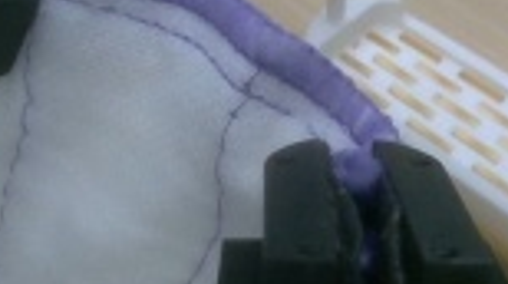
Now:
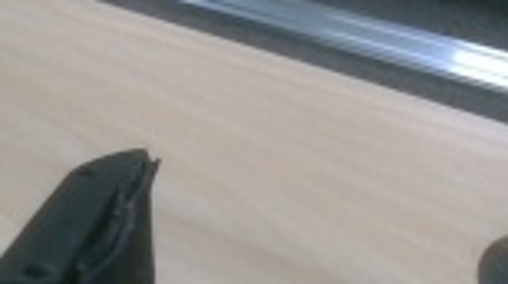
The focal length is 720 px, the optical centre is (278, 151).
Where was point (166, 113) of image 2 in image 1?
out of view
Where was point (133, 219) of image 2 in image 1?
on the gripper
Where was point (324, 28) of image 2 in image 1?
out of view
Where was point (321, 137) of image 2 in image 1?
out of view
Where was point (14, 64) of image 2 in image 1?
out of view
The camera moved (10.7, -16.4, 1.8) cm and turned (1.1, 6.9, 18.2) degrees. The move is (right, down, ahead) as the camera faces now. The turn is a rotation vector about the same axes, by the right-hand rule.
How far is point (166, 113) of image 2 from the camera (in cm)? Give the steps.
In image 1: out of view, so can't triangulate
Depth by eye ≈ 40.9 cm
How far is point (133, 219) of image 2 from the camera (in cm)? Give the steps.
In image 1: it moves with the camera, so can't triangulate
Depth by eye ≈ 8.6 cm
